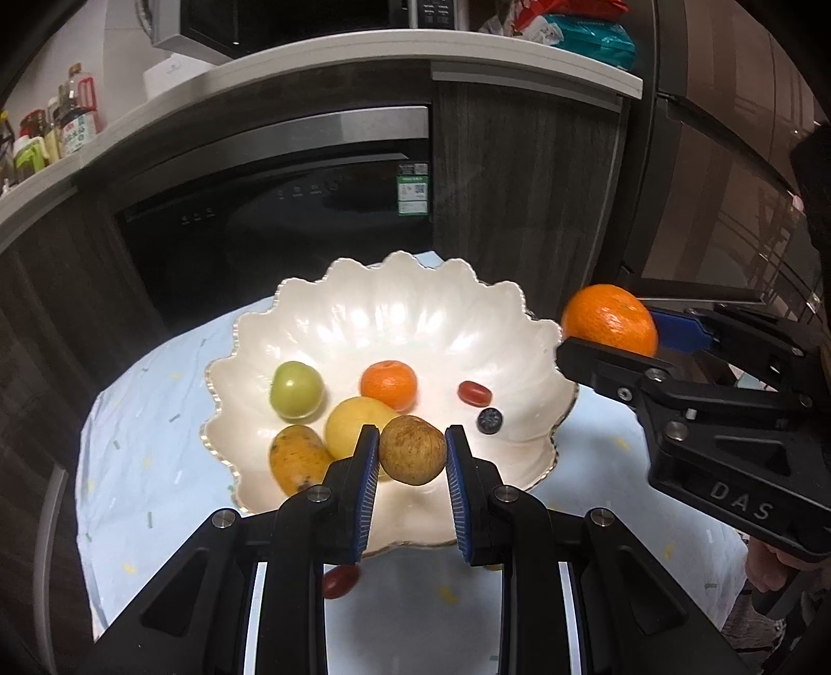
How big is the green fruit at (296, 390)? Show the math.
Actual span ≈ 4.7 cm
Opposite edges: (287, 361), (305, 418)
Apparent span = √((305 - 287)² + (418 - 361)²) = 60 px
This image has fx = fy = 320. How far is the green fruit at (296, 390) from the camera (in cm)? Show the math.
Distance = focal length × actual span / apparent span = 320 × 4.7 / 60 = 25.1 cm
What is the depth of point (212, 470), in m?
0.227
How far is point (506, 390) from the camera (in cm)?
26.5
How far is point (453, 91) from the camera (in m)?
0.327
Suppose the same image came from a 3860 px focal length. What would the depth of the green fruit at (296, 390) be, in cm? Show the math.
Distance = focal length × actual span / apparent span = 3860 × 4.7 / 60 = 302.4 cm
